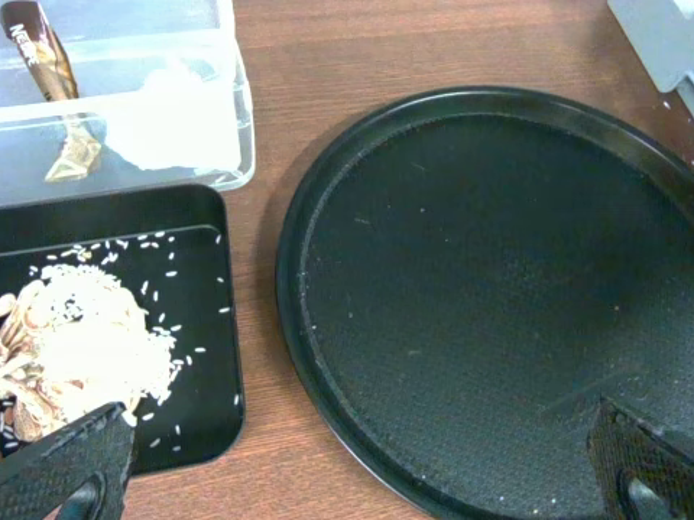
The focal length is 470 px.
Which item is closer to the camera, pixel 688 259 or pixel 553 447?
pixel 553 447

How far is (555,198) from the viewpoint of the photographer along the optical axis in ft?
1.273

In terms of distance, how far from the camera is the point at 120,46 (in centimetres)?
45.7

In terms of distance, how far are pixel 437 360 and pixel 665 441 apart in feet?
0.831

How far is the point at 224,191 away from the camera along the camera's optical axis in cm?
38.5

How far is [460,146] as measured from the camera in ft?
1.348

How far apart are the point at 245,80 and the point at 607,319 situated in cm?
36.9

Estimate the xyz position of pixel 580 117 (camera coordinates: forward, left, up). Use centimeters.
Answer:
(41.4, -21.1, 12.9)

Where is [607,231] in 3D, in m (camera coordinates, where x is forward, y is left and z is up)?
(0.374, -0.214, 0.023)

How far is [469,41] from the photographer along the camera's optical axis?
0.487 meters

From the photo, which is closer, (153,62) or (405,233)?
(405,233)

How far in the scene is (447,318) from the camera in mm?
336

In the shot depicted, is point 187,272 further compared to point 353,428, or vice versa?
point 187,272

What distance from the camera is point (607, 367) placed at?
32.2cm

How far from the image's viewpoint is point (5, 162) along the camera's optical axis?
1.058ft

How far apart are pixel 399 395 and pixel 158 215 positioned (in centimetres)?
21.7

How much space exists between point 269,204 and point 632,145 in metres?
0.320

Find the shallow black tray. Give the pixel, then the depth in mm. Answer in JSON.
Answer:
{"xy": [191, 405], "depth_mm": 303}
